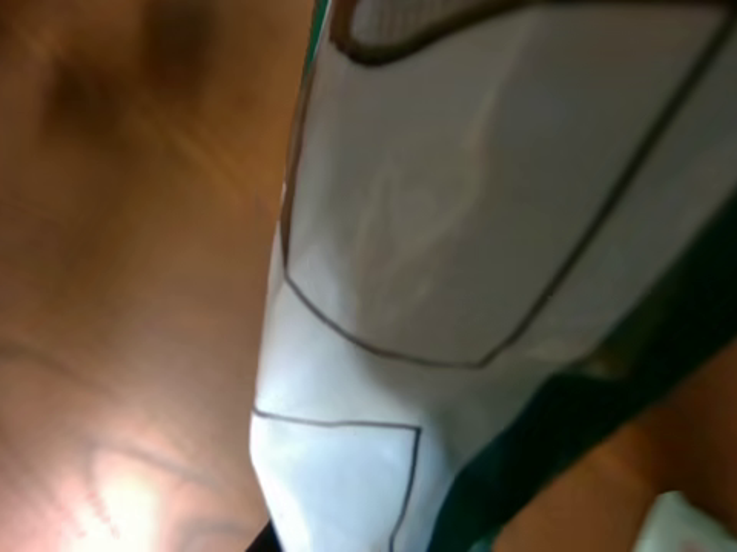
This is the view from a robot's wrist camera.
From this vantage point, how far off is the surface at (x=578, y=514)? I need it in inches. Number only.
15.0
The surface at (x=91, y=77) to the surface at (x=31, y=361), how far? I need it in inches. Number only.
9.6
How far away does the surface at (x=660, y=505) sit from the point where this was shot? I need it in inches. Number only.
15.2
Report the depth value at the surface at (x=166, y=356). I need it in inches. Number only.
14.9
